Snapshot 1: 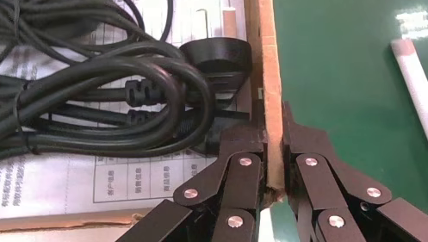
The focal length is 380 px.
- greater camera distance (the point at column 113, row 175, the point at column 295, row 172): The point at column 113, row 175
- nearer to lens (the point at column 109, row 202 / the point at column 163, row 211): The point at column 163, row 211
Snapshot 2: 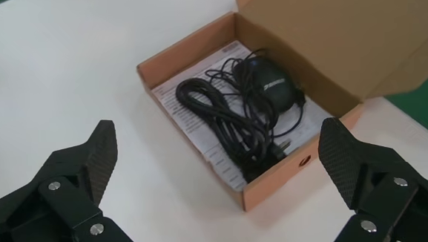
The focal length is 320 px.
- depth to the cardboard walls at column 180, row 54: 18.2 inches
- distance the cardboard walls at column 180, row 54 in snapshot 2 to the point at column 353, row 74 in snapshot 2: 9.0 inches
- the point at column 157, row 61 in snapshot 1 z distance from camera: 6.3 inches
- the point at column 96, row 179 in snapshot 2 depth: 4.7 inches
